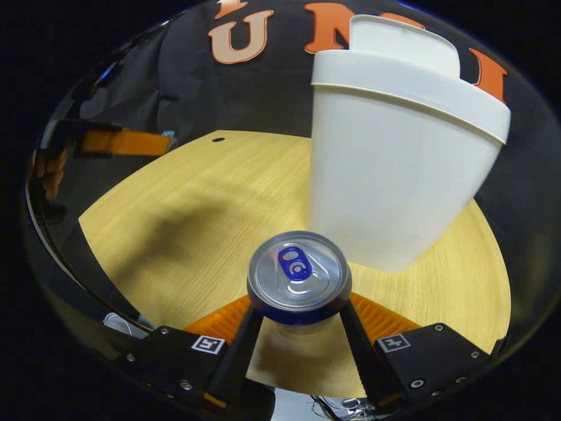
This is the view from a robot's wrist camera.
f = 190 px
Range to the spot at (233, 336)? I'd say 8.0 centimetres.
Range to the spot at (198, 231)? I'd say 28.8 centimetres.
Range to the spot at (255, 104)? I'd say 59.6 centimetres.
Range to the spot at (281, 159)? I'd say 47.9 centimetres.
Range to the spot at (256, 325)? I'd say 10.2 centimetres.
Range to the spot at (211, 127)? I'd say 71.0 centimetres.
